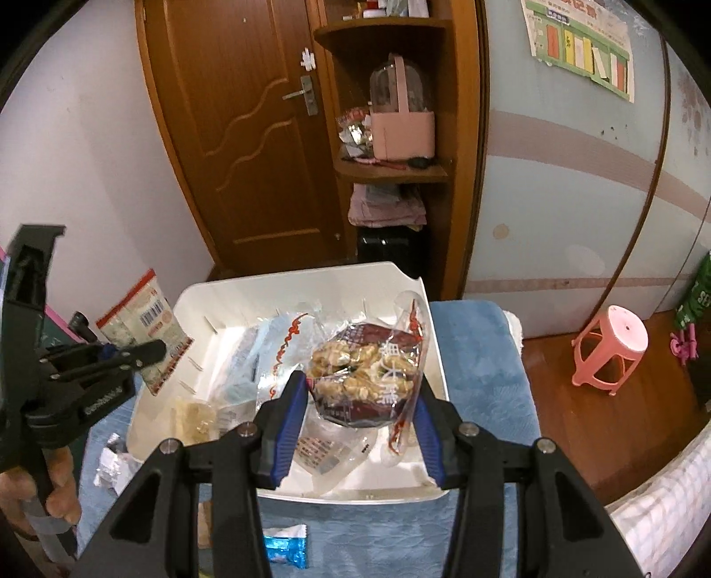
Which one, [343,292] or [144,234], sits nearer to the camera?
[343,292]

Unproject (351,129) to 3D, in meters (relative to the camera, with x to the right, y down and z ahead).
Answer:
(-0.017, -0.657, 0.856)

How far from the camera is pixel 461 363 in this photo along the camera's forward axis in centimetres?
30.5

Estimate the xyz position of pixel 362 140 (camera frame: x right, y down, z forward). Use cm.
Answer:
(2.2, -60.1, 85.1)

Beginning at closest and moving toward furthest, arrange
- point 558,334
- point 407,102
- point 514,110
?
point 514,110 < point 407,102 < point 558,334

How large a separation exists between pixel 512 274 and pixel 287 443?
2.914 ft

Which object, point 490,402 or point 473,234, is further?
point 473,234

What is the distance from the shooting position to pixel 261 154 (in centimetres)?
108.7

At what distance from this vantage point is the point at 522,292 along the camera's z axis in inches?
32.96

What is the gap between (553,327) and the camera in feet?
3.23

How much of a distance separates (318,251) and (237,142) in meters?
0.76

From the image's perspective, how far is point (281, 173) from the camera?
1167 mm

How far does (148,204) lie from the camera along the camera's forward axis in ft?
3.06

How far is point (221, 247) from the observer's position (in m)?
1.49

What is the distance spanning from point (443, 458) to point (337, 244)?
1.47 meters

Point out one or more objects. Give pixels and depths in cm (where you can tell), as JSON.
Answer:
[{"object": "blue-wrapped snack", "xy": [285, 546]}, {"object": "bin", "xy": [196, 292], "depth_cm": 32.8}, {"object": "pink stool", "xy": [608, 351]}]

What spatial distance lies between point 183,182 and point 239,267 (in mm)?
662

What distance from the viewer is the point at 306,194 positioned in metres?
1.26
